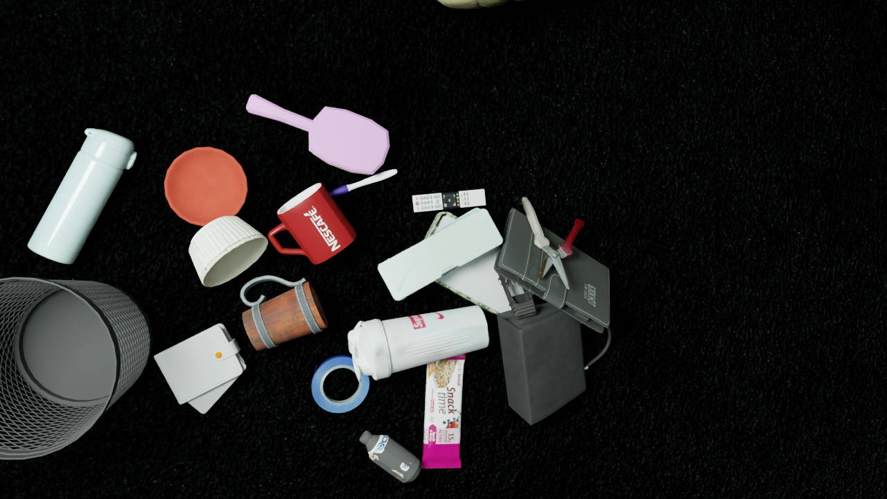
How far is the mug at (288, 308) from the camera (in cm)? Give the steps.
Edges: (242, 322), (317, 297)
True size ≈ 12.4 cm
Apparent size = √((317 − 242)² + (322 − 297)²) = 79 px
Focal length ≈ 640 px
Distance from the camera = focal length × true size ÷ apparent size = 640 × 12.4 ÷ 79 = 100.5 cm
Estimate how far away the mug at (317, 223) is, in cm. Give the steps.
Edges: (277, 250), (339, 207)
True size ≈ 11.8 cm
Apparent size = √((339 − 277)² + (250 − 207)²) = 75 px
Distance from the camera = focal length × true size ÷ apparent size = 640 × 11.8 ÷ 75 = 100.7 cm
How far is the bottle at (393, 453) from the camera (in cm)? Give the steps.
Edges: (361, 435), (418, 475)
True size ≈ 11.4 cm
Apparent size = √((418 − 361)² + (475 − 435)²) = 70 px
Distance from the camera = focal length × true size ÷ apparent size = 640 × 11.4 ÷ 70 = 104.2 cm
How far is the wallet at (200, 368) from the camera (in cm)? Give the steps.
Edges: (169, 387), (240, 350)
True size ≈ 12.5 cm
Apparent size = √((240 − 169)² + (387 − 350)²) = 80 px
Distance from the camera = focal length × true size ÷ apparent size = 640 × 12.5 ÷ 80 = 100.0 cm
